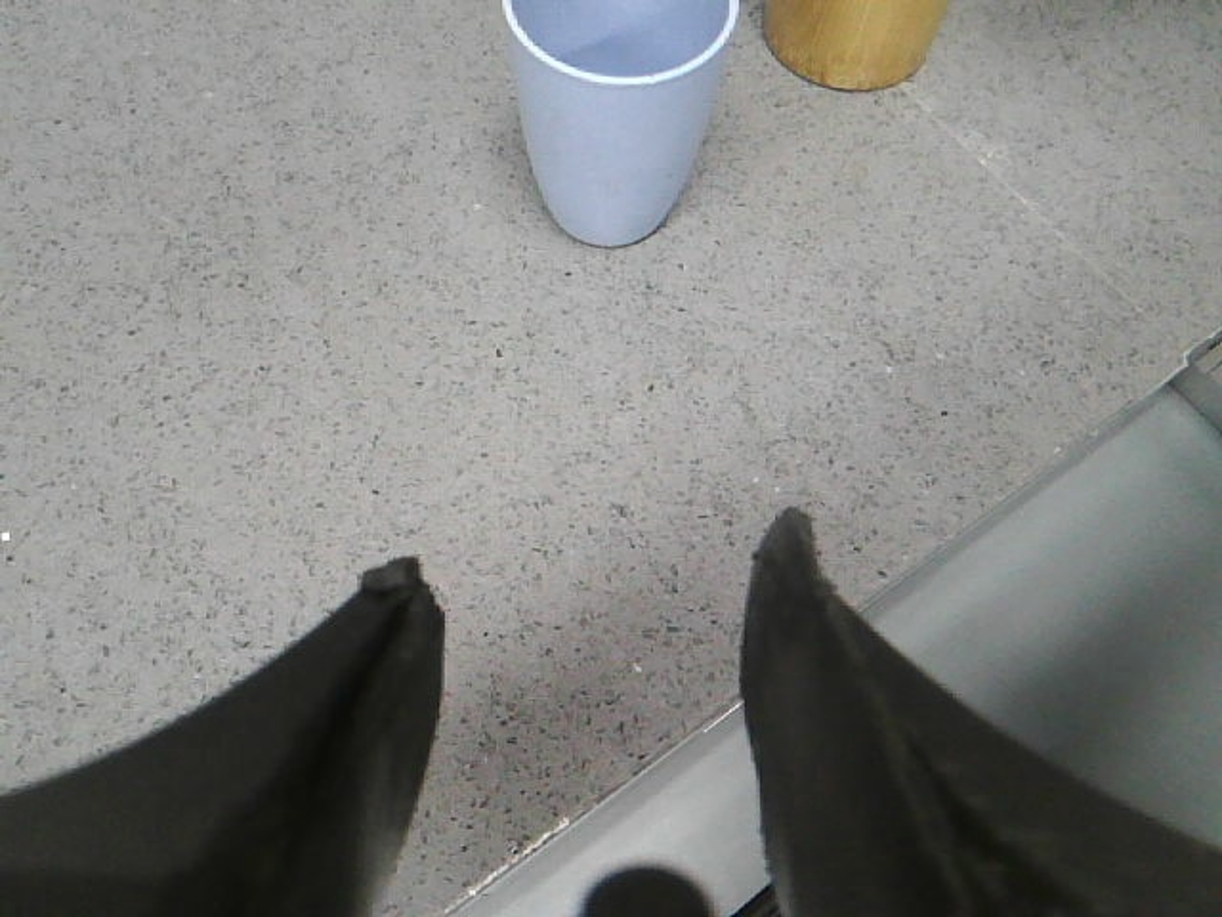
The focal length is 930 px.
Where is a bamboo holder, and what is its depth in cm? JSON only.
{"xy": [858, 35], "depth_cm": 41.3}
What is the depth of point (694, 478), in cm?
35.1
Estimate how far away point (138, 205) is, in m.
0.40
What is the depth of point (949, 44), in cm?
45.8
